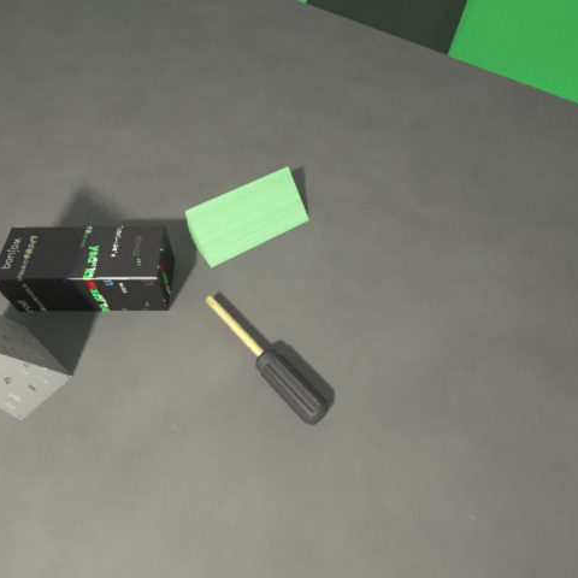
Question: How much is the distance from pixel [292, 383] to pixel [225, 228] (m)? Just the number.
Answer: 0.160

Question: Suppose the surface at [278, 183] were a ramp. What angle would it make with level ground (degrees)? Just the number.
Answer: 43

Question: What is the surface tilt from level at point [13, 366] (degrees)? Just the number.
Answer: 90

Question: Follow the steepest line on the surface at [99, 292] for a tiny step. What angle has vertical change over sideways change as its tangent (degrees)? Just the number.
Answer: 90

